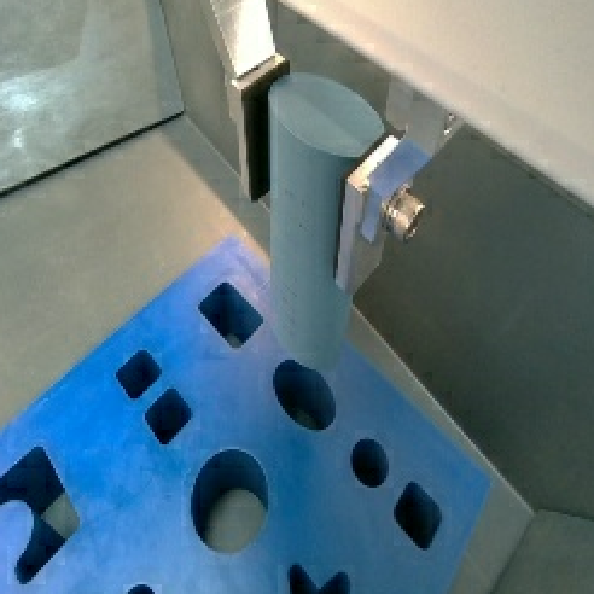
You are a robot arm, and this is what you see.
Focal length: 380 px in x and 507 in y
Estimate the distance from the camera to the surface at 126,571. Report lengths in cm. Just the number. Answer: 19.0
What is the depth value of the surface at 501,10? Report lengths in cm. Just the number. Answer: 6.2
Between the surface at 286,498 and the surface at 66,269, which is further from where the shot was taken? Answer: surface at 66,269
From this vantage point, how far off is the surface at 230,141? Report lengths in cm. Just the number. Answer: 43.0
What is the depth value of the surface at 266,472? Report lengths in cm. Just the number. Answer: 21.9
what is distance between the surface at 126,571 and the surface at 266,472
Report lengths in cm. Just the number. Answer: 8.0
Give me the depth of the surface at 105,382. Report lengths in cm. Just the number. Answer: 24.1
